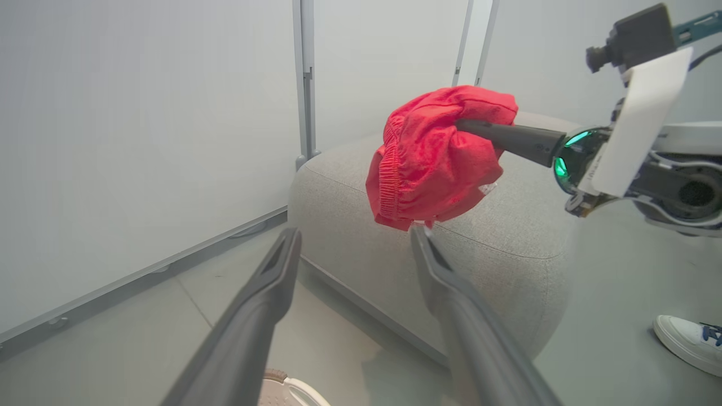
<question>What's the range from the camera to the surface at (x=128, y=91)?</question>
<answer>19.6 inches</answer>
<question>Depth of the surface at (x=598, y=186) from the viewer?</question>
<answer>5.7 inches</answer>
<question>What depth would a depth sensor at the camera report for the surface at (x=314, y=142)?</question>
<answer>36.6 inches</answer>
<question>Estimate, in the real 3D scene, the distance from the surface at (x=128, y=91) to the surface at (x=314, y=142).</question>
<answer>20.3 inches</answer>
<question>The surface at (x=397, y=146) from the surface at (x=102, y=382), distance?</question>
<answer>26.9 inches</answer>
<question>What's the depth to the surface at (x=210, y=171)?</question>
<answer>27.1 inches</answer>
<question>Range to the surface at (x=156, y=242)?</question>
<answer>25.3 inches</answer>
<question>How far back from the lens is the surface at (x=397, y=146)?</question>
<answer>8.4 inches</answer>
